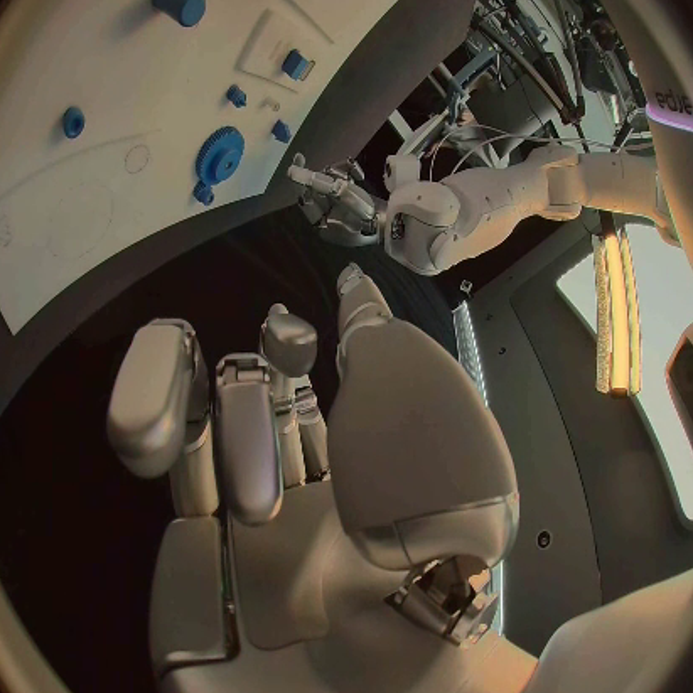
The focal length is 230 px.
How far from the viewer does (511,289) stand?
7.098ft

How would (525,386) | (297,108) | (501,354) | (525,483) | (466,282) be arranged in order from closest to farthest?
1. (297,108)
2. (525,483)
3. (525,386)
4. (501,354)
5. (466,282)

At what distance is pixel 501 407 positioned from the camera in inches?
60.95

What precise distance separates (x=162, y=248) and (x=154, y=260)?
0.017m

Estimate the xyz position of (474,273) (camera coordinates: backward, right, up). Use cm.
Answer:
(-253.8, 160.6, 72.7)

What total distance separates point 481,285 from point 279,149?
2.943m

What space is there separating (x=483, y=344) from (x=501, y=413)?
0.748m

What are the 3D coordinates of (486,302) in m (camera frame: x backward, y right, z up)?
(-2.393, 1.664, 0.417)

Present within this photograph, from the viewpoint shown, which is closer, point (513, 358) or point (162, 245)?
point (162, 245)

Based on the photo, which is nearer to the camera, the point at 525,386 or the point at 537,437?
the point at 537,437

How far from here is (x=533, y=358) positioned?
1.530 meters

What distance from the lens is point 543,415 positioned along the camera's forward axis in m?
1.230

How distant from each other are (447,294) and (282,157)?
108.71 inches

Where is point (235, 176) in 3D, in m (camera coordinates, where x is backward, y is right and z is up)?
(-0.257, -0.152, 0.188)

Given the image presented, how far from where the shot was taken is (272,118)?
0.224 meters

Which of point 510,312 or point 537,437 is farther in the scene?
point 510,312

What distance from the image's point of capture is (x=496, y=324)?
208.5 cm

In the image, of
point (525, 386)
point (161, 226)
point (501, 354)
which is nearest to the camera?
point (161, 226)

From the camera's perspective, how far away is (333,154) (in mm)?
484

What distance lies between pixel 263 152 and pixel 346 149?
34.3 centimetres

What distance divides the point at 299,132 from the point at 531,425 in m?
1.849

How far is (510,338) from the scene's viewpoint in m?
1.843

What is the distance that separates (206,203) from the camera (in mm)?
216
